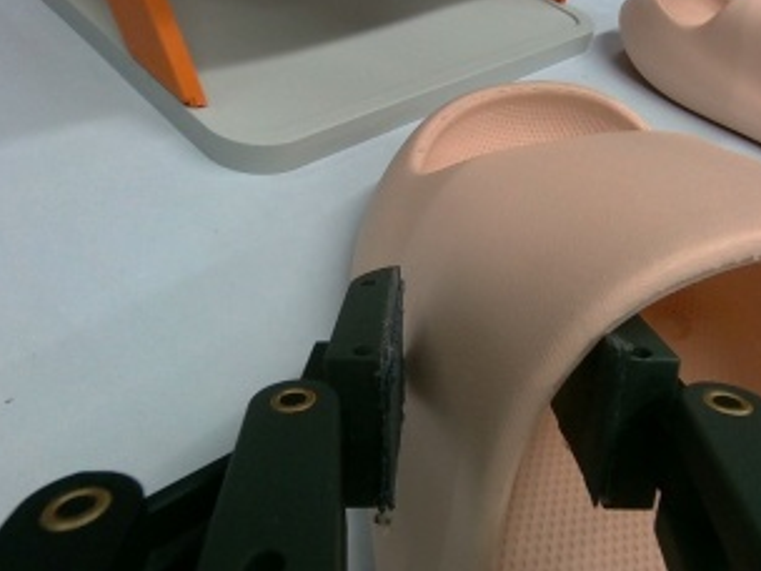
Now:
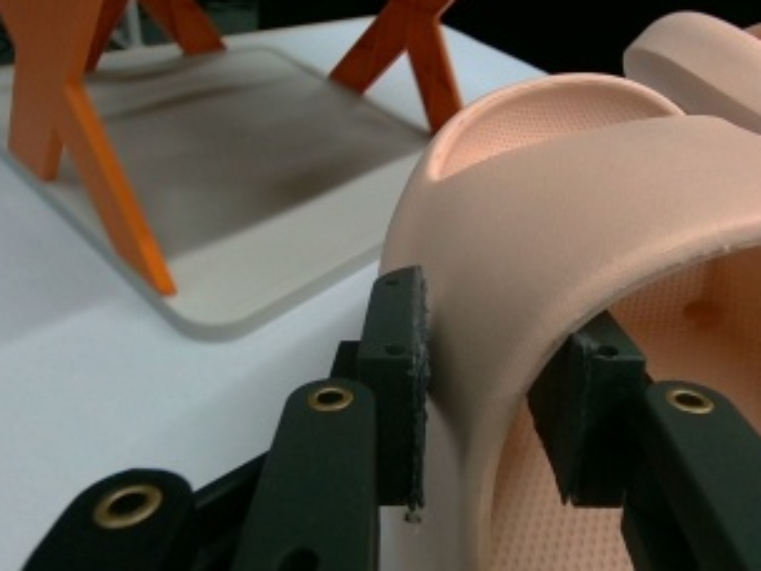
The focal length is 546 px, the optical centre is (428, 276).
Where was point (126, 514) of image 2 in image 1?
on the gripper
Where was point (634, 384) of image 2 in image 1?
on the gripper
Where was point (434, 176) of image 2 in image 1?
moved
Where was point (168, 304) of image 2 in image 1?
[196, 117]
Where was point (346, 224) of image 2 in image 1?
[418, 59]
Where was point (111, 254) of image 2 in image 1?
[127, 60]
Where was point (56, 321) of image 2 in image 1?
[56, 130]
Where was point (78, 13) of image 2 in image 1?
out of view
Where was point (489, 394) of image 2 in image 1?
moved
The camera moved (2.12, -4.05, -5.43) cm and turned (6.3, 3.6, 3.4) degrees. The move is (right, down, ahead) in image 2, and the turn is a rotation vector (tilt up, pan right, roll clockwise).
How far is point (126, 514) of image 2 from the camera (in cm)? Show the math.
In image 1: it moves with the camera, so can't triangulate
Depth by eye: about 5.5 cm
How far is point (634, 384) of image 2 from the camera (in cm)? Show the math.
In image 1: it moves with the camera, so can't triangulate
Depth by eye: about 7.2 cm
